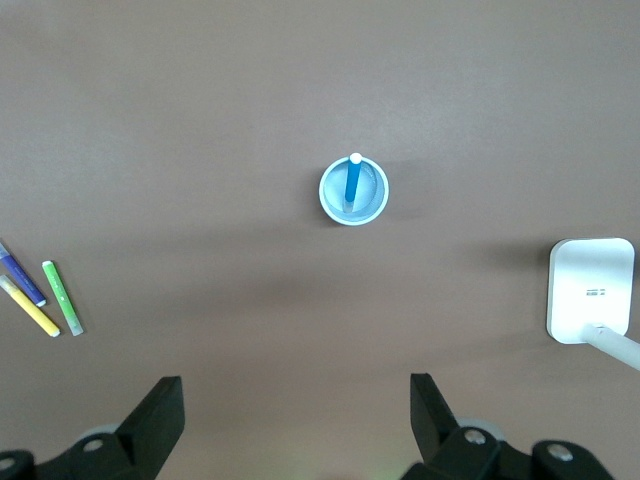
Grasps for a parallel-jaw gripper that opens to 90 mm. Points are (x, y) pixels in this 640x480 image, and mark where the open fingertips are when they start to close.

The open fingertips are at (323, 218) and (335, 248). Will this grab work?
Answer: No

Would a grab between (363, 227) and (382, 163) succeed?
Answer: Yes

